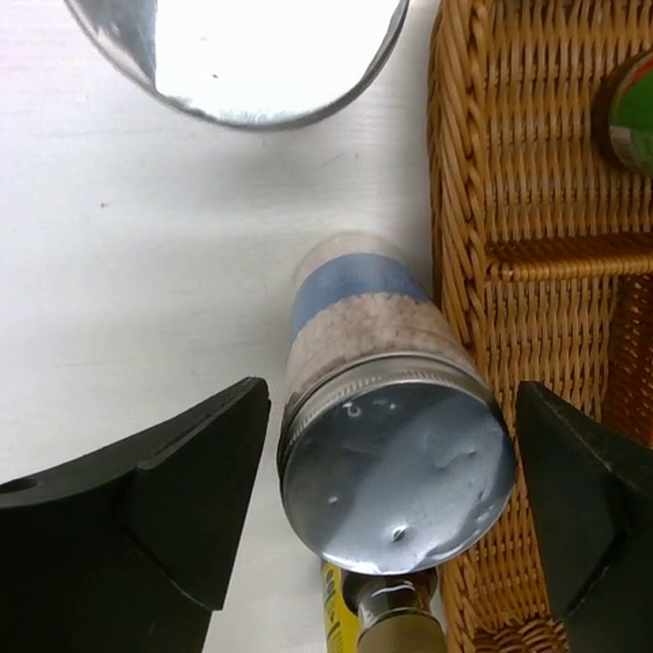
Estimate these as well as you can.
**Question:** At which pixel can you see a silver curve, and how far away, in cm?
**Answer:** (242, 61), 9.0 centimetres

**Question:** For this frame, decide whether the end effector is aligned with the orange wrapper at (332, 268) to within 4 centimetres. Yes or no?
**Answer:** no orange wrapper in view

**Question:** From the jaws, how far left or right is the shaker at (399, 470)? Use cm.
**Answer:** 0.3 right

